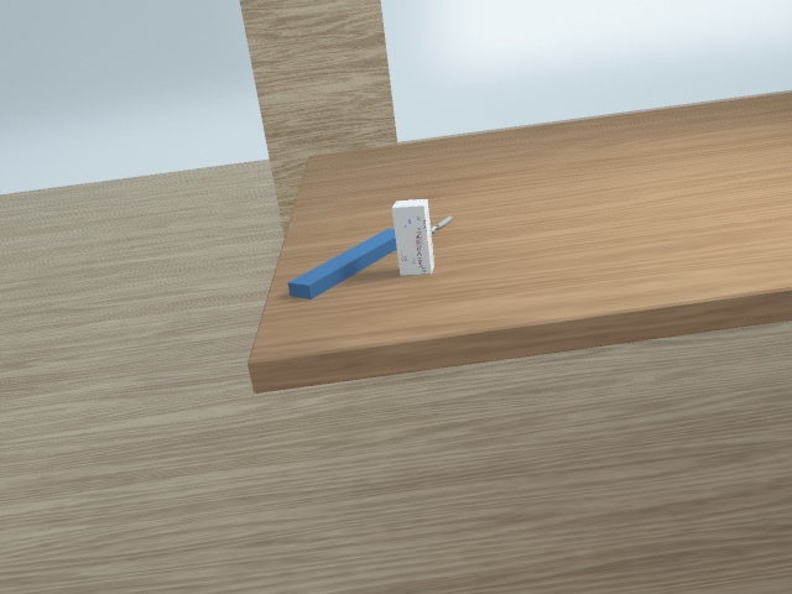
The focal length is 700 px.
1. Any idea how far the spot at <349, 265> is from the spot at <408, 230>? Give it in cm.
7 centimeters
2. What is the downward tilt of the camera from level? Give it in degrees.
22 degrees
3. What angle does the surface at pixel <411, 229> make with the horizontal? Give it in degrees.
90 degrees
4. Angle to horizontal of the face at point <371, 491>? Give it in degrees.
0 degrees
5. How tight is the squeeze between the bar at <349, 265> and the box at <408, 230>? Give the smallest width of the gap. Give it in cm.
4 centimeters
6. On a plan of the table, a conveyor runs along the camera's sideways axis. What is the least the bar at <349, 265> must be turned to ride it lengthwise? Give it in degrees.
56 degrees
